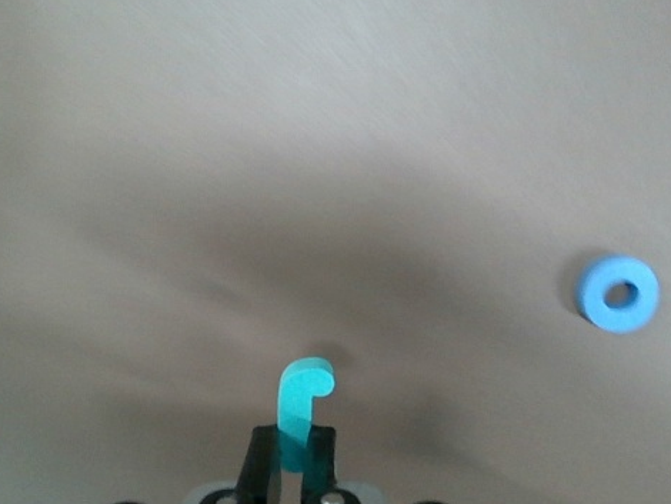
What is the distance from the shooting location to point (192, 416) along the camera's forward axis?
0.202 m

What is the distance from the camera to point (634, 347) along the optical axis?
0.637 feet

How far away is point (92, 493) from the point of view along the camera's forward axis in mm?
210

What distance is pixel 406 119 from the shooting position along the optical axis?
177mm

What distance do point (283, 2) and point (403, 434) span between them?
15.3 centimetres

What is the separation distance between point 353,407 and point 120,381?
0.279 ft

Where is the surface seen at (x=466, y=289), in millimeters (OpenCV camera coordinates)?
(45, 13, 190)

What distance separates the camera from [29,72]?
0.174 m

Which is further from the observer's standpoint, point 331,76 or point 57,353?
point 57,353

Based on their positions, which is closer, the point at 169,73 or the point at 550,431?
the point at 169,73

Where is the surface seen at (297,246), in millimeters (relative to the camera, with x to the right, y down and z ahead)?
(-13, -2, 187)

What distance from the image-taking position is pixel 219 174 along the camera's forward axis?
0.597ft

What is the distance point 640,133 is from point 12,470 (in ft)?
0.836

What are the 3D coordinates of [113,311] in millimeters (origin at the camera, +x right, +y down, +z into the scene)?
(-78, 21, 193)

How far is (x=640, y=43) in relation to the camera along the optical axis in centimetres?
17.1

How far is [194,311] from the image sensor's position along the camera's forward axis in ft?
0.633

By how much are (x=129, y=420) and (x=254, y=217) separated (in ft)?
0.297

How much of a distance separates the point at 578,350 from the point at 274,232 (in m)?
0.114

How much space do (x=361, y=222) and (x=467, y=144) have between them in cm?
4.2

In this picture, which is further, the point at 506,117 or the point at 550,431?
the point at 550,431

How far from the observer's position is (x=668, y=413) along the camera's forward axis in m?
0.200
